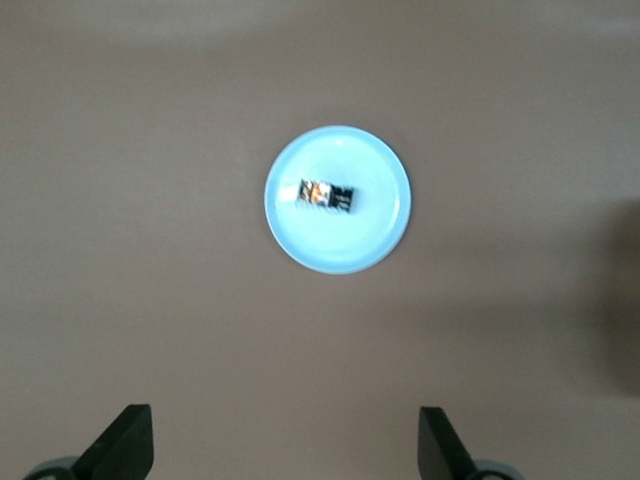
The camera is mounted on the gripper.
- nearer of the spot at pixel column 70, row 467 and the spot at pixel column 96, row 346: the spot at pixel column 70, row 467
